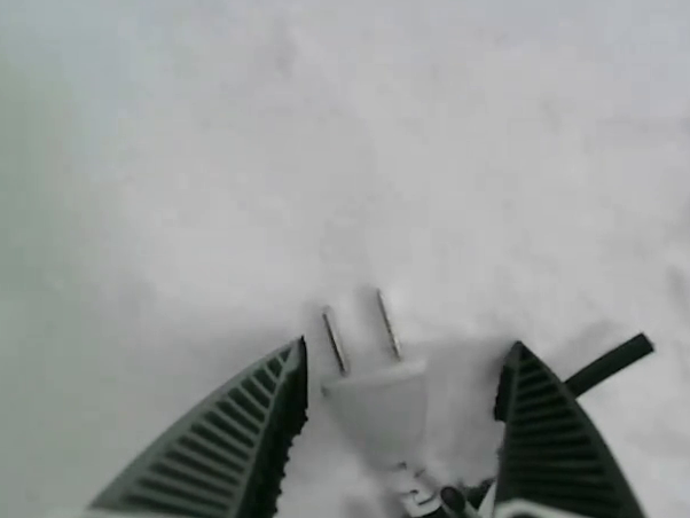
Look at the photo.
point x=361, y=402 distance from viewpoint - 13.3 centimeters
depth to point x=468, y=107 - 11.3 centimeters
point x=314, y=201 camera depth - 12.2 centimeters
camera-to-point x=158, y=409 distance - 14.2 centimeters
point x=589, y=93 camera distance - 11.1 centimeters
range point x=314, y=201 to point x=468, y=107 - 4.0 centimeters
